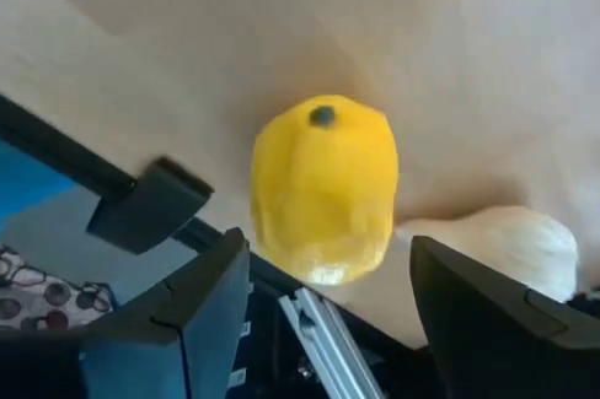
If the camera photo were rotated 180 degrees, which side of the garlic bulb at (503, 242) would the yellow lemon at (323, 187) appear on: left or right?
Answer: Right
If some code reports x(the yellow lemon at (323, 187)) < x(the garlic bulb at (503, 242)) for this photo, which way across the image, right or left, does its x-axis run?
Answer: Right
